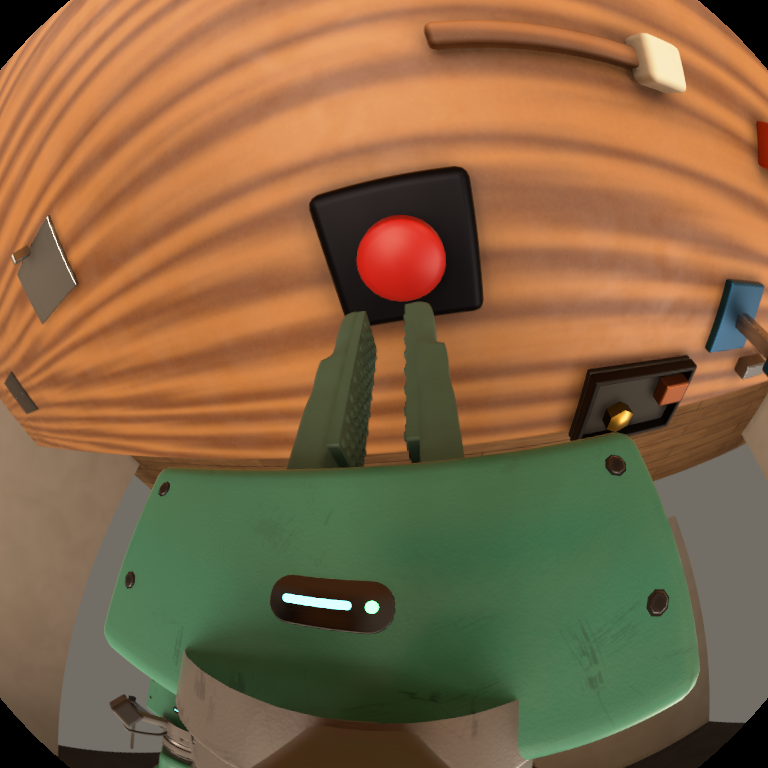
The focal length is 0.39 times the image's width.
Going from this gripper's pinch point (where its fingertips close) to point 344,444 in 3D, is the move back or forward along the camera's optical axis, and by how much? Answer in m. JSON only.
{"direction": "back", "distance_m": 0.066}

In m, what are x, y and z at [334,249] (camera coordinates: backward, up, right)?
(-0.172, 0.084, -0.031)

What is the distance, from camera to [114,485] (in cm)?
183.7

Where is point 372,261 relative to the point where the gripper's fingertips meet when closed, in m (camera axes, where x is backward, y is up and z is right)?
(-0.017, 0.034, -0.010)

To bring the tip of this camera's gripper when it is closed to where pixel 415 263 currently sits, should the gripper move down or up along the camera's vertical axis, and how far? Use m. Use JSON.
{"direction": "up", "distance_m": 0.032}

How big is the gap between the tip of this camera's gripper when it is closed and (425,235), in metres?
0.05

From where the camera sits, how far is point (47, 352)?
0.28m

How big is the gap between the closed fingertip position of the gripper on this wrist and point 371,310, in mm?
61

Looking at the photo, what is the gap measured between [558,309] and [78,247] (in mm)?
471

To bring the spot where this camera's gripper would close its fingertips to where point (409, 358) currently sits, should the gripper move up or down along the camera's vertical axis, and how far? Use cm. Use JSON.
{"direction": "down", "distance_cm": 2.7}

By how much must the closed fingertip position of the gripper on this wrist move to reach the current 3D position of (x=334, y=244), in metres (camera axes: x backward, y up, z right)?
(-0.028, 0.051, -0.034)

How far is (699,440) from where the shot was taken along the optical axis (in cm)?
142.7

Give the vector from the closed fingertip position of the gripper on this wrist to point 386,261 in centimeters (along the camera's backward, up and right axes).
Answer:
(-1.6, 3.4, -0.2)

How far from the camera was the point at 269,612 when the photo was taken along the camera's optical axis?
0.03 metres

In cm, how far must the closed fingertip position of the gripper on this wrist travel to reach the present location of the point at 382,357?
10.9

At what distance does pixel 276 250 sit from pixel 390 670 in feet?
0.74

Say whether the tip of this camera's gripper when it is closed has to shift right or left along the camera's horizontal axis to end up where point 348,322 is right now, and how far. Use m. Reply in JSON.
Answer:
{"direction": "left", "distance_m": 0.018}

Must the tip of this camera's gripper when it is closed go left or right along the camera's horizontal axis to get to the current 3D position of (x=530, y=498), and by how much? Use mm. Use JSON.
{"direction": "right", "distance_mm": 19}

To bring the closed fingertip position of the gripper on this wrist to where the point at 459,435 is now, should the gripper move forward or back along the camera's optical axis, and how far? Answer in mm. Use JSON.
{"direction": "back", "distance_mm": 75}

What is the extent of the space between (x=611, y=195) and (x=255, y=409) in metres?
0.38
